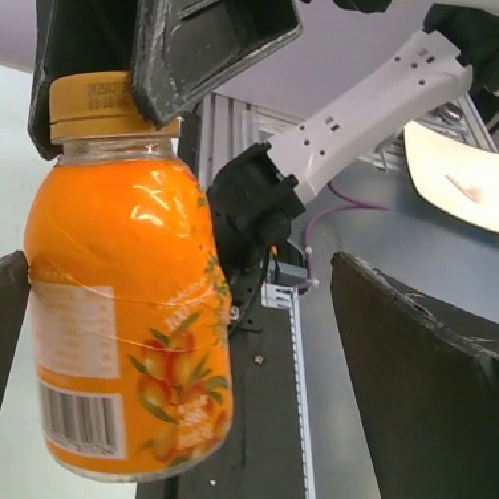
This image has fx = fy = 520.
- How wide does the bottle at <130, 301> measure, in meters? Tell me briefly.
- Approximately 0.055 m.
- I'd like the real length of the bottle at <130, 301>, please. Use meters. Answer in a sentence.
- I make the bottle at <130, 301> about 0.113 m.
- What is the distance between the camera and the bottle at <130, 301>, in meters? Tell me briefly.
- Roughly 0.138 m from the viewpoint.
